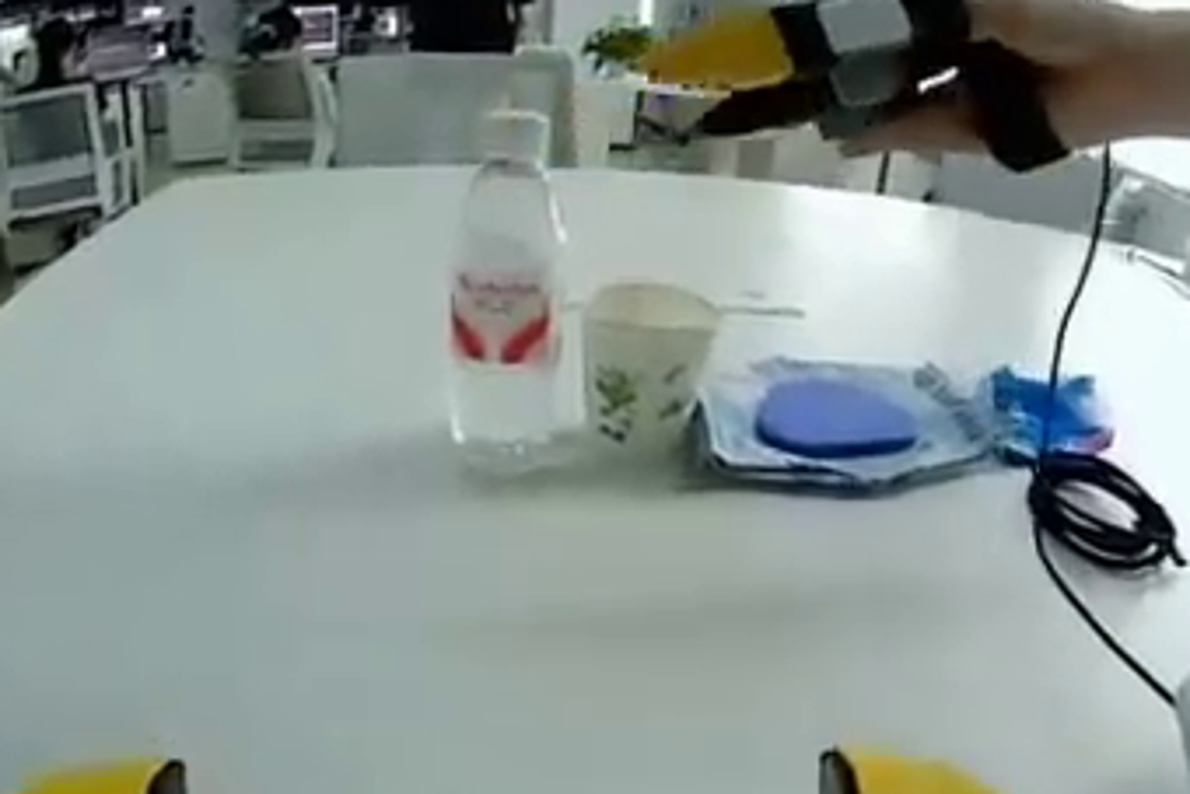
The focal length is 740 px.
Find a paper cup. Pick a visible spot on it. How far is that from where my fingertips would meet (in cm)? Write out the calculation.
Where the fingertips would meet: at (486, 723), depth ≈ 12.4 cm
Paper cup: at (645, 334), depth ≈ 34.5 cm
Forward = object depth - fingertip depth = 34.5 - 12.4 = 22.1 cm
Right of the fingertips ≈ 7.2 cm
Down from the fingertips ≈ -10.1 cm
Total distance = sqrt(forward^2 + right^2 + down^2) = sqrt(22.1^2 + 7.2^2 + (-10.1)^2) = 25.3 cm
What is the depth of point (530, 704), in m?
0.253
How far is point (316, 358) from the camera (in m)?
0.492
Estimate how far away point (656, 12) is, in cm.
541.1
